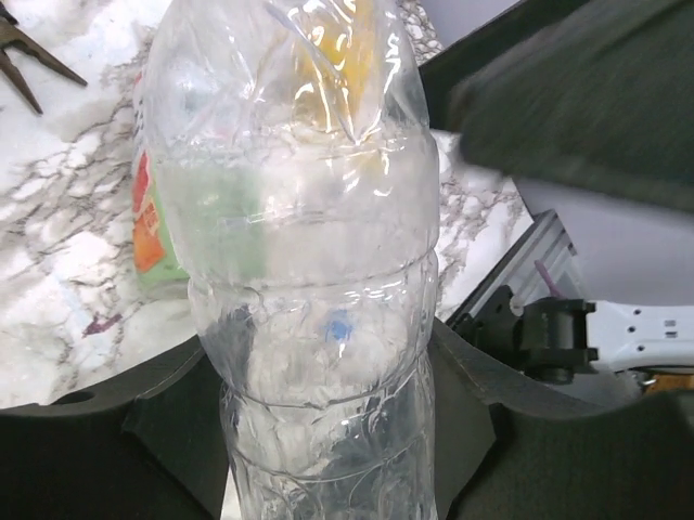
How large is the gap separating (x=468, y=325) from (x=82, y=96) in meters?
0.469

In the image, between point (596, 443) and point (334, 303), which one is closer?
point (596, 443)

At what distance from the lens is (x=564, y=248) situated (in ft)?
2.380

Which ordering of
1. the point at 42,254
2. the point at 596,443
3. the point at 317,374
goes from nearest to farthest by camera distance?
the point at 596,443, the point at 317,374, the point at 42,254

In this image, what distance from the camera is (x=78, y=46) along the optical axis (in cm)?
34.0

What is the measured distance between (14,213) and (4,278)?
46 millimetres

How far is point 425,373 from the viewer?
116 mm

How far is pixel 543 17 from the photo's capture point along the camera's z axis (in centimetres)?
12.8

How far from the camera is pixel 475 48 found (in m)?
0.130

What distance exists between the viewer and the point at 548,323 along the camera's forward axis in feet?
1.443

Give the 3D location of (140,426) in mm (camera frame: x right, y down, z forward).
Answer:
(-33, 25, 67)

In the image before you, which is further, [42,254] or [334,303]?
[42,254]

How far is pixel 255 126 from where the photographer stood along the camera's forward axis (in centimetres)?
9.9

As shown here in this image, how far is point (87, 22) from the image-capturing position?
13.68 inches

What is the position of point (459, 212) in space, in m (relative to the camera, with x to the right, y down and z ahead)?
(0.148, -0.072, 0.581)

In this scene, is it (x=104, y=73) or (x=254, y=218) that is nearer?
(x=254, y=218)

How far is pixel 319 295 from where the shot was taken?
0.104 metres

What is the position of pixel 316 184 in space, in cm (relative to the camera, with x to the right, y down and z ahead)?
(-0.8, -1.9, 9.8)

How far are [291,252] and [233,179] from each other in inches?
0.84

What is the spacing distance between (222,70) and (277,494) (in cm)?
10.9

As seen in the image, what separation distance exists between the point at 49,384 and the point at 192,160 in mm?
276

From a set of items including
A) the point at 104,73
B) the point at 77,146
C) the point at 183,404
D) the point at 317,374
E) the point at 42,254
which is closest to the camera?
the point at 183,404

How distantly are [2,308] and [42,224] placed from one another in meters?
0.063
